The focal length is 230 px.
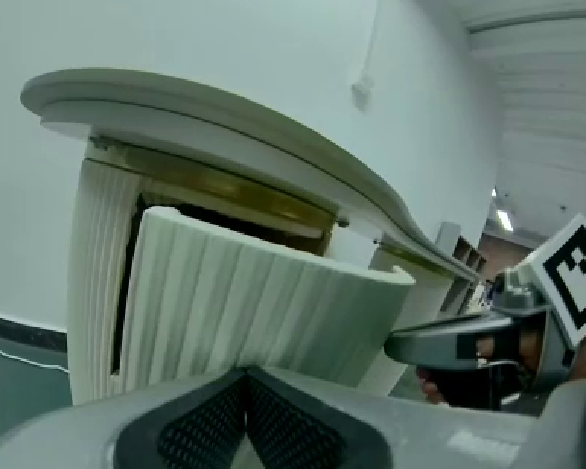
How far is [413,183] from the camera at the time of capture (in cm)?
119.3

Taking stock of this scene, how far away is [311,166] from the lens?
0.464 feet

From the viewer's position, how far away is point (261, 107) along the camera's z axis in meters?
0.099

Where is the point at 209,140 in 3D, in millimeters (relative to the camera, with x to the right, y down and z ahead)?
(-44, -52, 116)

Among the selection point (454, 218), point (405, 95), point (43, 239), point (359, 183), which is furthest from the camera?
point (454, 218)

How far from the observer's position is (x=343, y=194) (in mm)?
166

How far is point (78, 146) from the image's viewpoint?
1.482 feet

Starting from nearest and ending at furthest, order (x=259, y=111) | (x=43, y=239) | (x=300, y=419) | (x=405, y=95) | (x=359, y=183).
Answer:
(x=300, y=419) < (x=259, y=111) < (x=359, y=183) < (x=43, y=239) < (x=405, y=95)

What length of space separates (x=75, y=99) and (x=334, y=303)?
0.620ft

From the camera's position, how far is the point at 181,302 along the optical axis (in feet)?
0.327

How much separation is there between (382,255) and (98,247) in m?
0.767

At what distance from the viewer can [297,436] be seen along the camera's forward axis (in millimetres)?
66

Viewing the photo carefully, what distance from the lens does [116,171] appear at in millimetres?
167

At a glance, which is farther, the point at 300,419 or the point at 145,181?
the point at 145,181

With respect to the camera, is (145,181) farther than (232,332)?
Yes

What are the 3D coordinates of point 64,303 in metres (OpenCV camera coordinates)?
(-0.721, 0.210, 0.492)

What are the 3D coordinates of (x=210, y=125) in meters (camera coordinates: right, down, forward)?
(-0.042, -0.059, 0.112)

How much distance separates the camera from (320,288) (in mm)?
112

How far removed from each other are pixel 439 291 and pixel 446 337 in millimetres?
639

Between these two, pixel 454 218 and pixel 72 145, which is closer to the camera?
pixel 72 145

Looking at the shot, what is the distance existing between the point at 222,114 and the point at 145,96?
41 mm

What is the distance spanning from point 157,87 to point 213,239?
3.03 inches

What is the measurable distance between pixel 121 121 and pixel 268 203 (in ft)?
0.452
